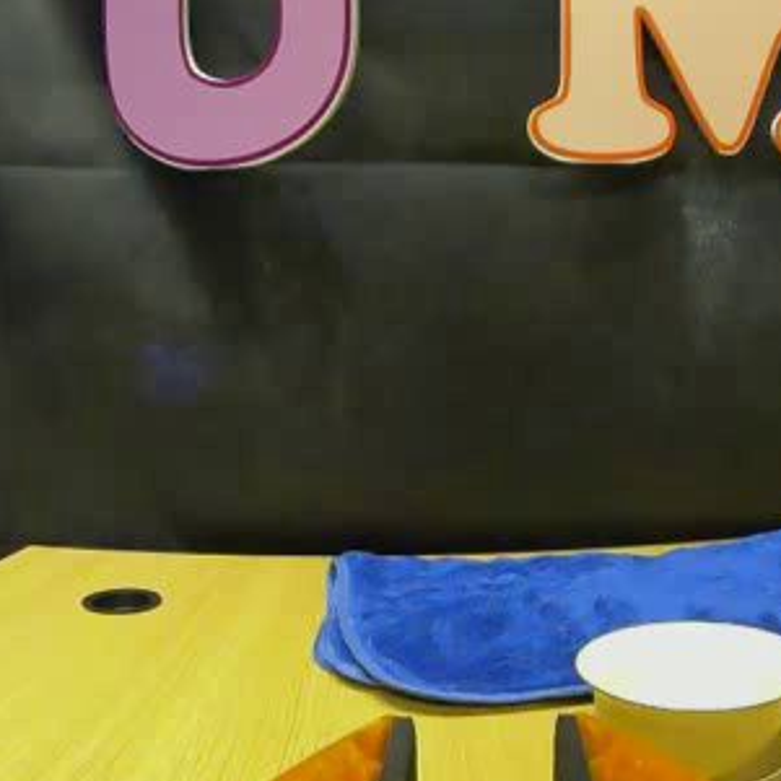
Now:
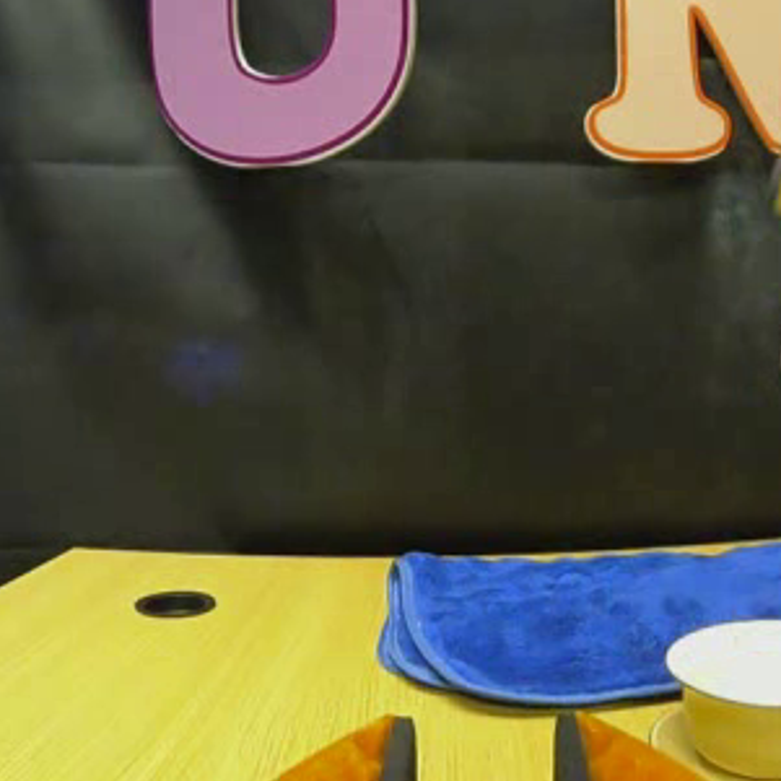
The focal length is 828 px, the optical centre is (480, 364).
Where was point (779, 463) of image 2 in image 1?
[713, 465]
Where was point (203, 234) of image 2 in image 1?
[154, 236]
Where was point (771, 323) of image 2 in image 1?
[712, 324]
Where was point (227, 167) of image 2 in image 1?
[177, 169]
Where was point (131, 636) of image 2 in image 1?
[78, 632]
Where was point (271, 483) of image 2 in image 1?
[218, 483]
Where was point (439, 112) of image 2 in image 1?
[385, 115]
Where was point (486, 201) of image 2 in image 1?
[430, 202]
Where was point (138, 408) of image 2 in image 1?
[89, 408]
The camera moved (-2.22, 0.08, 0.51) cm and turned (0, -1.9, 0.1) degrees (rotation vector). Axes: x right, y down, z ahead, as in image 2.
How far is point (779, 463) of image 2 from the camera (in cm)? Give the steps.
Same point in image 1: (713, 465)
Lens distortion: too large to triangulate
Estimated depth ~ 62.4 cm
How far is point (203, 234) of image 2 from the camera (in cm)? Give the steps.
Same point in image 1: (154, 236)
Lens distortion: too large to triangulate
Estimated depth ~ 59.4 cm
